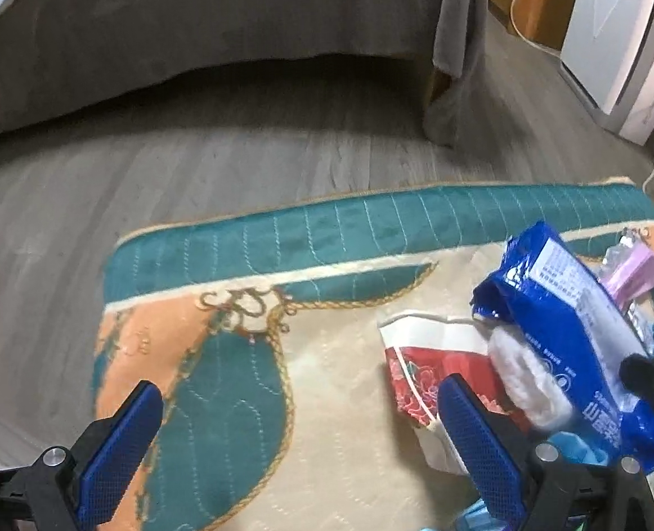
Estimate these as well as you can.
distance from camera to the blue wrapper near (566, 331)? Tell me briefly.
The depth of the blue wrapper near (566, 331) is 12.4 cm.
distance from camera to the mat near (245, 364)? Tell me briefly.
The depth of the mat near (245, 364) is 17.3 cm.
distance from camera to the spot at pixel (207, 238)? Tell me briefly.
The depth of the spot at pixel (207, 238) is 20.6 cm.
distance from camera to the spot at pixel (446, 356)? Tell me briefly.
The depth of the spot at pixel (446, 356) is 14.7 cm.
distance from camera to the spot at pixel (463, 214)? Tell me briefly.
The depth of the spot at pixel (463, 214) is 21.5 cm.
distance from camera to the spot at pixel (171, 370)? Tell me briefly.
The depth of the spot at pixel (171, 370) is 16.8 cm.
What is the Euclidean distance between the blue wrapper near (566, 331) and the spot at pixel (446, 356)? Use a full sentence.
The spot at pixel (446, 356) lies at a distance from the blue wrapper near (566, 331) of about 5.8 cm.
